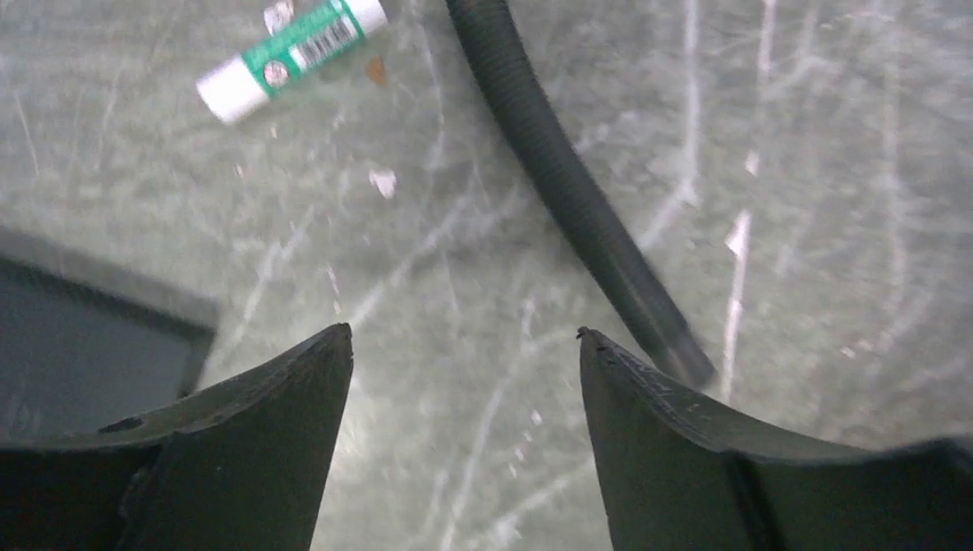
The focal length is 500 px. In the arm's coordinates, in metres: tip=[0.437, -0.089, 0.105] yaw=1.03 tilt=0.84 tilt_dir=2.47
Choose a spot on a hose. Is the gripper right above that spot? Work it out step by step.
Hose: pixel (566, 186)
Where the gripper would land: (446, 305)
Offset right in the picture: about 0.049 m
Offset up in the picture: about 0.054 m
Picture right, in the arm's axes = (cos(yaw), sin(yaw)) = (cos(1.03), sin(1.03)) = (0.515, 0.857)
Picture up, in the arm's axes = (-sin(yaw), cos(yaw)) = (-0.857, 0.515)
Move = offset right * picture right + offset up * picture up = 0.049 * (0.515, 0.857) + 0.054 * (-0.857, 0.515) = (-0.021, 0.070) m
Target = tip + move = (0.437, -0.089) + (-0.021, 0.070) = (0.416, -0.019) m
Length of the move = sqrt((-0.021)^2 + 0.070^2) = 0.073 m
Lined up (within 0.02 m)? 0.073 >= 0.02, so no
